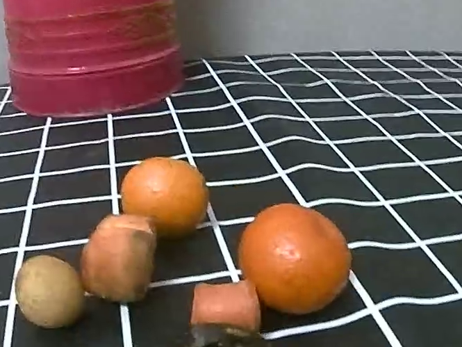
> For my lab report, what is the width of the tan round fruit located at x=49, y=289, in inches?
The estimated width of the tan round fruit located at x=49, y=289 is 1.0 in.
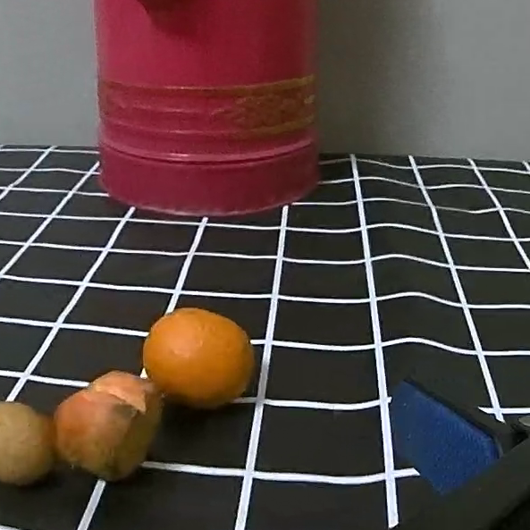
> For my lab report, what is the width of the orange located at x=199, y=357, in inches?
The estimated width of the orange located at x=199, y=357 is 1.6 in.
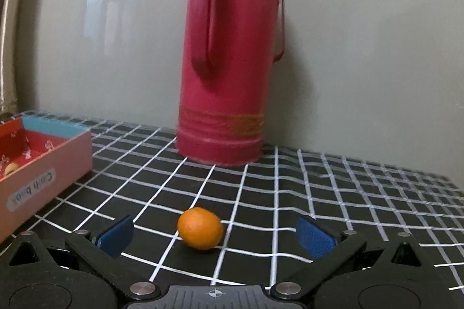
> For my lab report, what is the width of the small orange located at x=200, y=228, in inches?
The estimated width of the small orange located at x=200, y=228 is 1.6 in.
